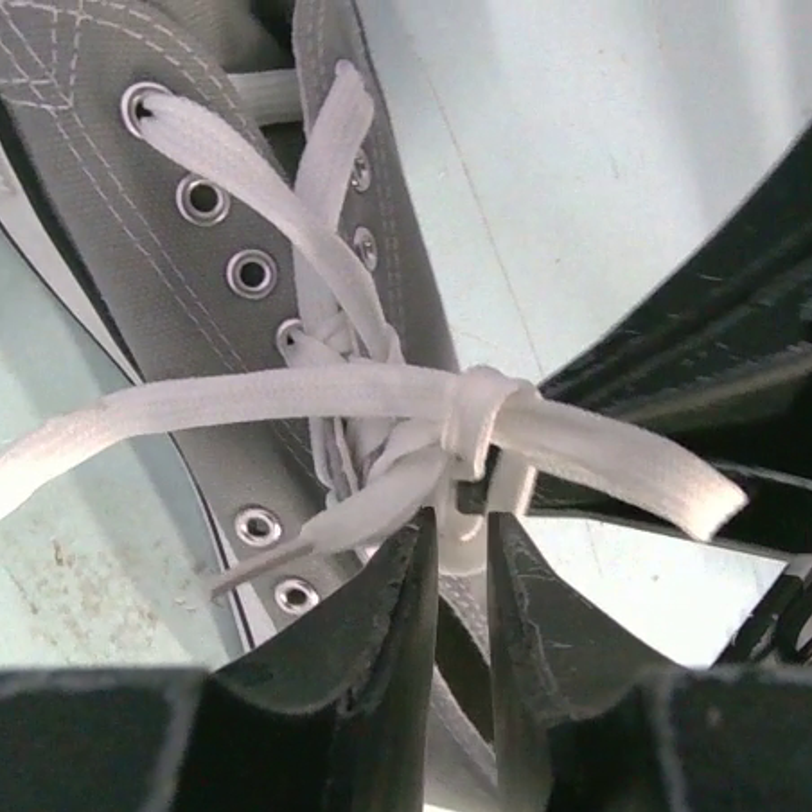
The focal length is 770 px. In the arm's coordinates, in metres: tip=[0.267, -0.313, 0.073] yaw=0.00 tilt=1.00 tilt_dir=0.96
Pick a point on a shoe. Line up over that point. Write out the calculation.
Shoe: pixel (133, 115)
Going straight down, the gripper lands at: (276, 477)
Error right in the picture ≈ -0.048 m
Error up in the picture ≈ 0.072 m
Picture right, in the arm's axes = (cos(yaw), sin(yaw)) = (cos(0.00), sin(0.00)) = (1.000, 0.000)
Picture up, in the arm's axes = (-sin(yaw), cos(yaw)) = (0.000, 1.000)
Move = error right × picture right + error up × picture up = -0.048 × (1.000, 0.000) + 0.072 × (0.000, 1.000) = (-0.048, 0.072) m
Target = tip + move = (0.267, -0.313) + (-0.048, 0.072) = (0.219, -0.241) m
Distance to move = √((-0.048)² + 0.072²) = 0.087 m
Lined up before moving (within 0.02 m)? 0.087 ≥ 0.02, so no
